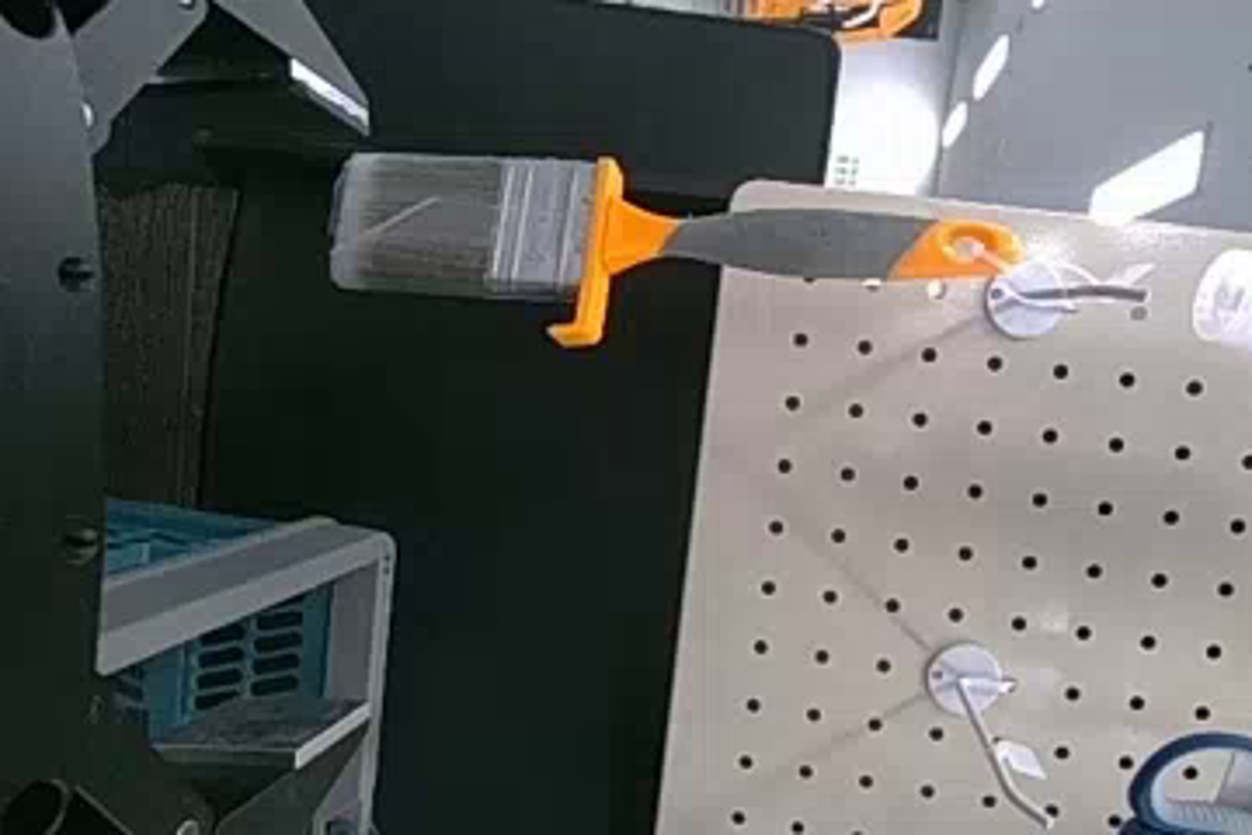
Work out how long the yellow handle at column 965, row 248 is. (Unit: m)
0.04 m

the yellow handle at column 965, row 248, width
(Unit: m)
0.02 m

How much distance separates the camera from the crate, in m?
0.30 m

